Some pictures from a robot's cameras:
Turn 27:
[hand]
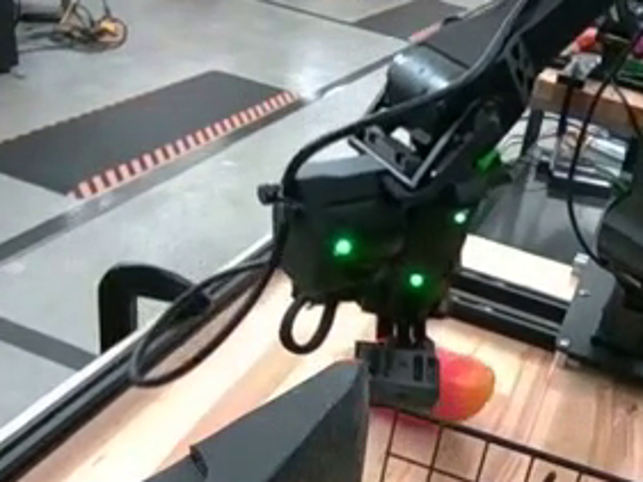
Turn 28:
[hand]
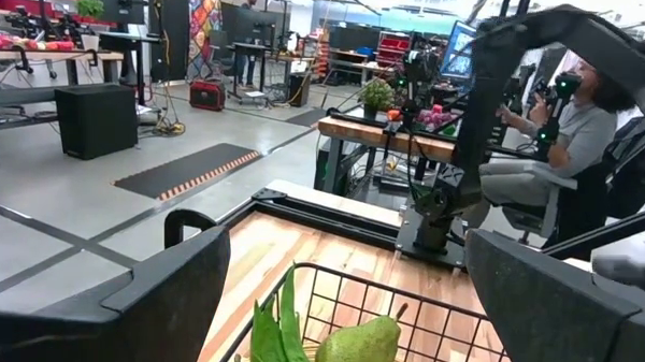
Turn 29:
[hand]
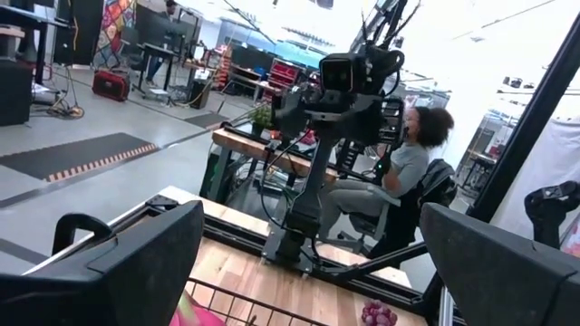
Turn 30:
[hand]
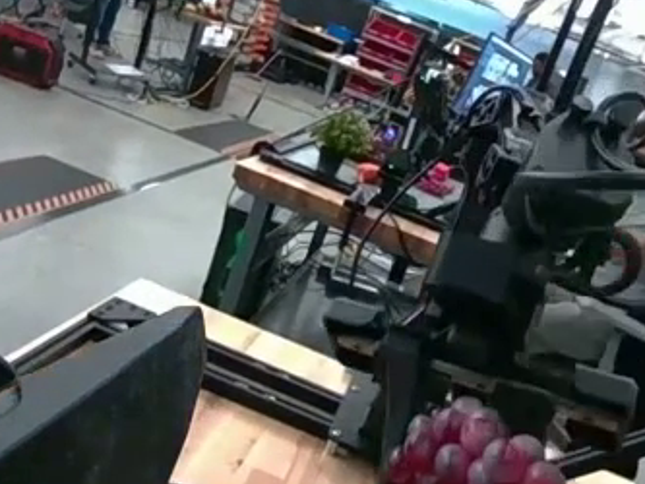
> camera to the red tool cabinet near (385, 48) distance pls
5.03 meters
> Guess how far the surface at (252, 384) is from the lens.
0.76 meters
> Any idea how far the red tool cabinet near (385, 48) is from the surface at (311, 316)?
3.15 meters
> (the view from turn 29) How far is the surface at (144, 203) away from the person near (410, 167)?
1.43 meters
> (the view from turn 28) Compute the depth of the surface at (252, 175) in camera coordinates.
3.06 meters
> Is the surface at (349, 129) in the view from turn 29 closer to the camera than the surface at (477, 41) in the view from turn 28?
yes
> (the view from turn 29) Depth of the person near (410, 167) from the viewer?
1.69 meters
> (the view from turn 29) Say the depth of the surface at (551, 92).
0.55 meters
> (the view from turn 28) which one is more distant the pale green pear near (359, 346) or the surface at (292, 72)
the surface at (292, 72)
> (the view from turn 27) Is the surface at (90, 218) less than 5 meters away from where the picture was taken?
yes
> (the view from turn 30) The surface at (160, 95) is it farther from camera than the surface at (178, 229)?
yes
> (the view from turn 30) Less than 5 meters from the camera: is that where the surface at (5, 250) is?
yes
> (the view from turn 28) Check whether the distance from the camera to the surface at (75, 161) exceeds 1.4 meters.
yes
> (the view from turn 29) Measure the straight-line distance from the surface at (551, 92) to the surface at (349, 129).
0.43 meters
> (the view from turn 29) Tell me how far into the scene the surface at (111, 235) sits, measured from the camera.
0.59 meters
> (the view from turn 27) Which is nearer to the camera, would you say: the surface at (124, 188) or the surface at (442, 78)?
the surface at (442, 78)
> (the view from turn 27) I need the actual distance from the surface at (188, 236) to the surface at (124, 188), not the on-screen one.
0.40 meters
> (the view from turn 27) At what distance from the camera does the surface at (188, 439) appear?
0.58 meters
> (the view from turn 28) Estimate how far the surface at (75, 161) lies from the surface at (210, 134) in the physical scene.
1.42 meters
